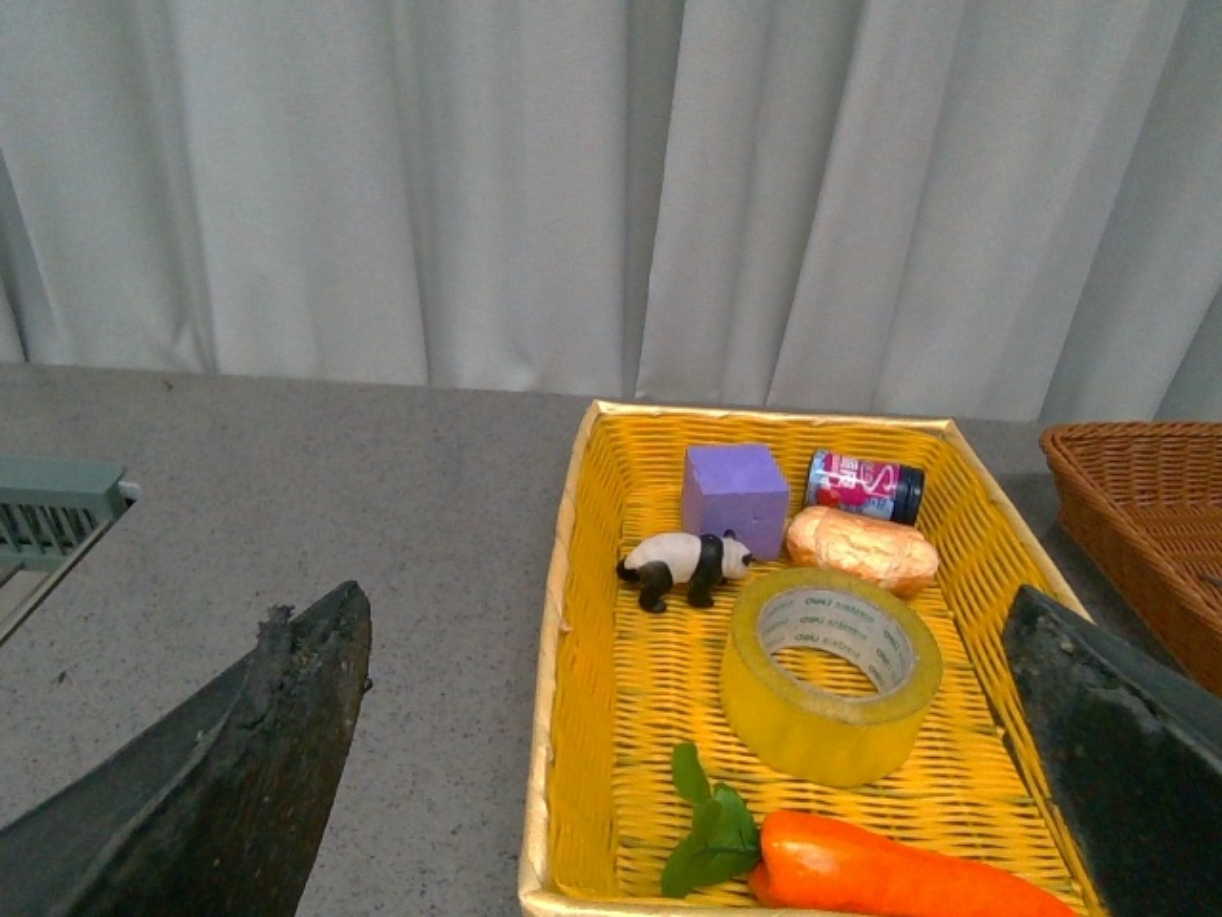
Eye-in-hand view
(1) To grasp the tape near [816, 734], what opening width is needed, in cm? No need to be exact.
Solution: 10cm
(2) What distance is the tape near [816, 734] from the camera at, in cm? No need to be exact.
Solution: 37cm
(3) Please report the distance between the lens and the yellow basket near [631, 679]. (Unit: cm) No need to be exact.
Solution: 44cm
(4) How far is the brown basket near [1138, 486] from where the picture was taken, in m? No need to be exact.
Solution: 0.60m
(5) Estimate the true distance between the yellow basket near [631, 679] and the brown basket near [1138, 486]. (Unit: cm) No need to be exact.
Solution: 46cm
